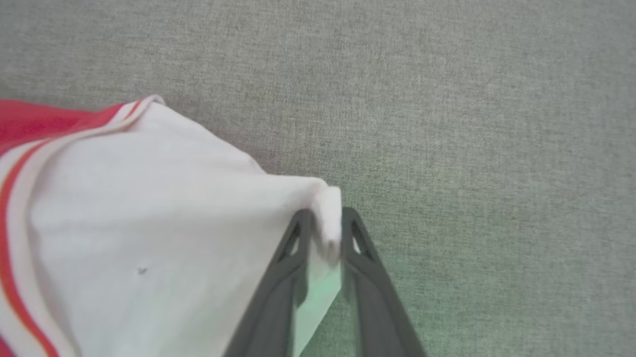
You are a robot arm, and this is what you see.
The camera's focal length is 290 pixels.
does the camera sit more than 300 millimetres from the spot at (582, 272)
no
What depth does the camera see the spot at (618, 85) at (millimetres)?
149 millimetres.
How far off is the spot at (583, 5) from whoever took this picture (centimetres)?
It's 16.0 centimetres away.
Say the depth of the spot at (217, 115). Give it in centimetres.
Looks like 12.9 centimetres.
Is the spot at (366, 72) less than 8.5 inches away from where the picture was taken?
yes
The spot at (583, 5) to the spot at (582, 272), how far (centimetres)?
About 15.1 centimetres.
